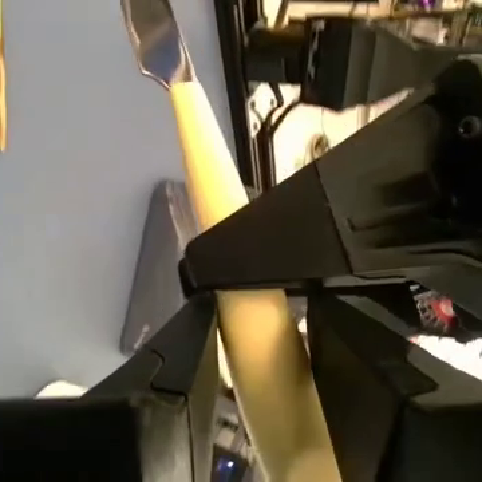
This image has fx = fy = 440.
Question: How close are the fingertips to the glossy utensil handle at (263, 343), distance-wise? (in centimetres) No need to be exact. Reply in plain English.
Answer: The gap from the gripper tips to the glossy utensil handle at (263, 343) is around 1 centimetre.

